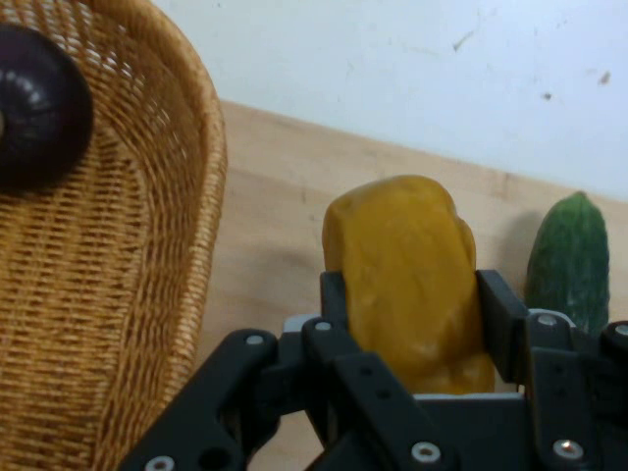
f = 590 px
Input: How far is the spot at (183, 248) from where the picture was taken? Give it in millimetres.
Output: about 300 mm
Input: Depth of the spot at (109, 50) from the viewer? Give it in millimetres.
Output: about 327 mm
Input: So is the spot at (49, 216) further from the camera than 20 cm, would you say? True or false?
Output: true
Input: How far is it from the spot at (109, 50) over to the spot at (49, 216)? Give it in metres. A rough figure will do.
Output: about 0.10 m
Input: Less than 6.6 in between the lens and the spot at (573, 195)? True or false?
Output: false
